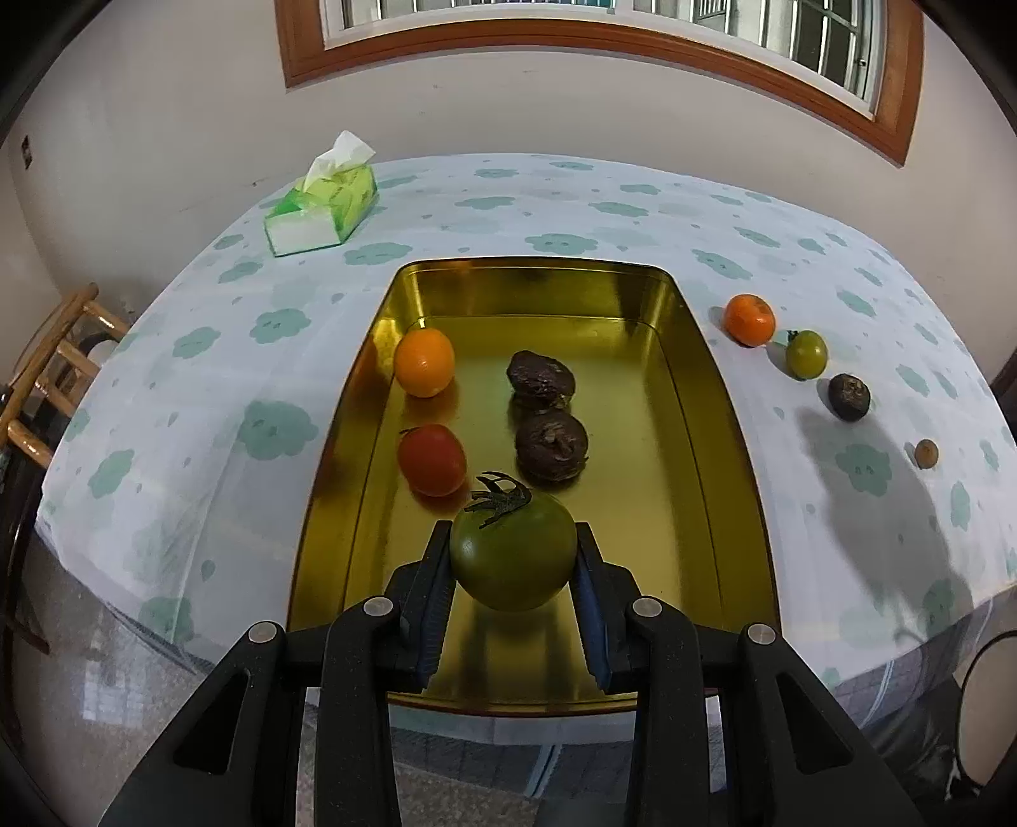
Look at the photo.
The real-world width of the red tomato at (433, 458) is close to 0.030 m.
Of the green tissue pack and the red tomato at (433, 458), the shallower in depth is the red tomato.
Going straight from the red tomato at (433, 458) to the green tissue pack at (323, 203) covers 0.326 m.
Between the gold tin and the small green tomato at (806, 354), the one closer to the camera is the gold tin.
